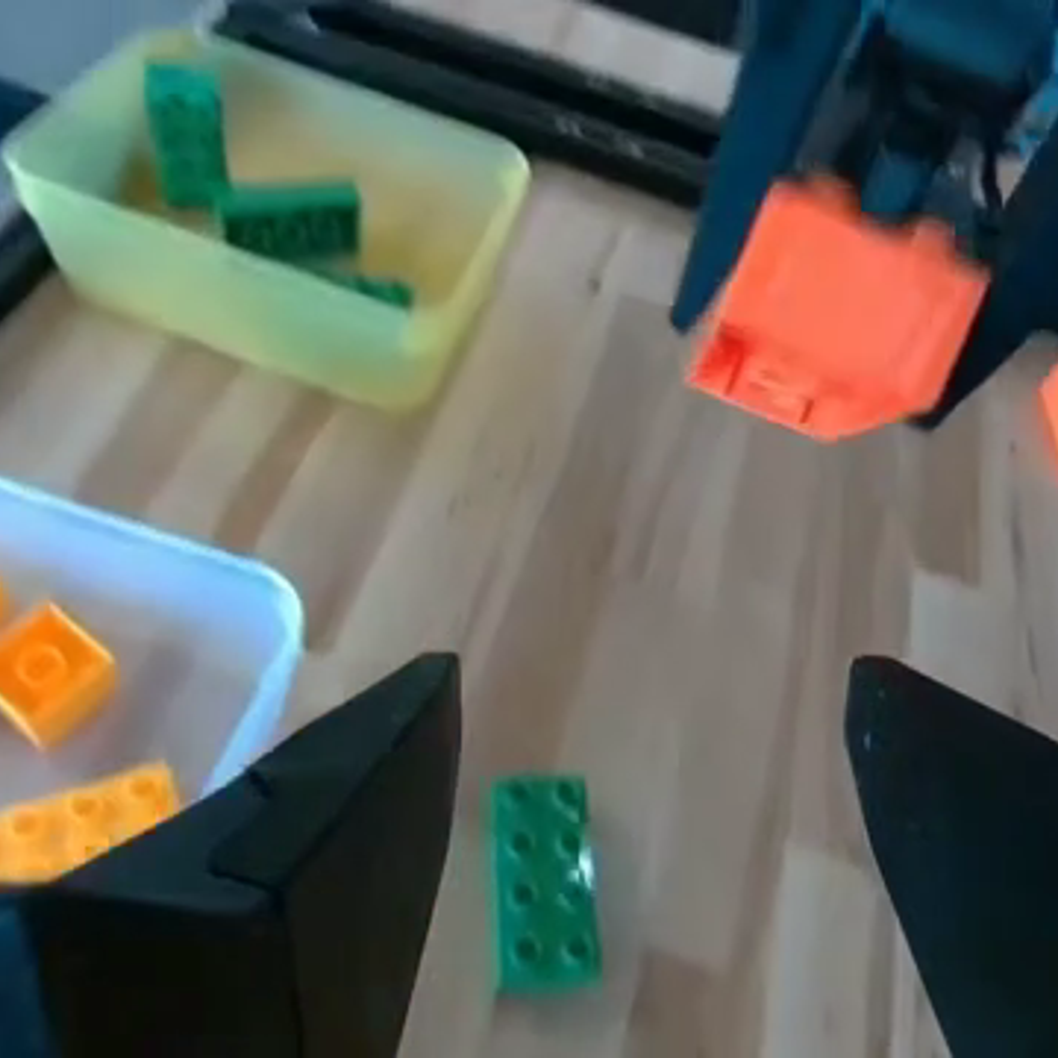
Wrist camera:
**Question:** How much jaw opening does the yellow-orange block at (39, 671) require? Answer in centimeters. Tell me briefly.
**Answer:** Approximately 3.7 centimeters.

**Question:** Tell me the width of the green block at (551, 959) in the real world. Answer in centimeters. Tell me briefly.
**Answer:** About 3.0 centimeters.

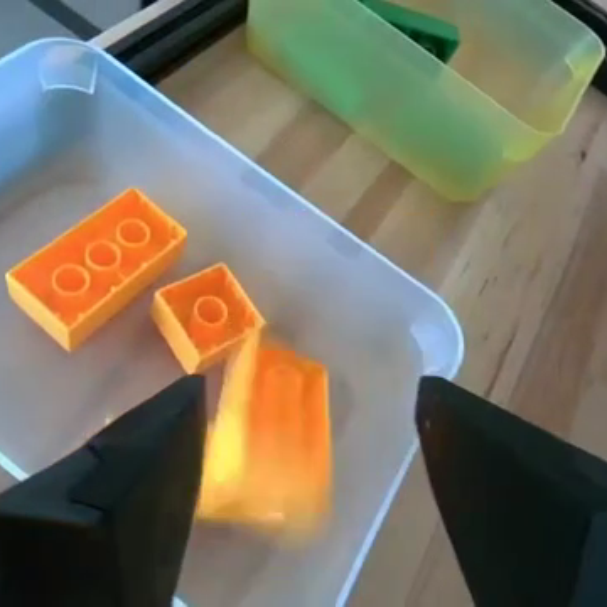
**Question:** How much jaw opening does the orange block at (83, 277) require? Answer in centimeters. Tell me briefly.
**Answer:** Approximately 3.5 centimeters.

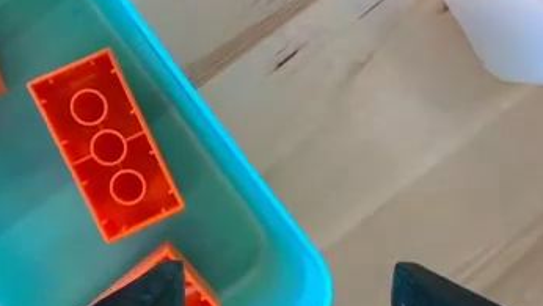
**Question:** How much jaw opening does the red-orange block at (88, 109) require? Answer in centimeters. Tell me briefly.
**Answer:** Approximately 3.2 centimeters.

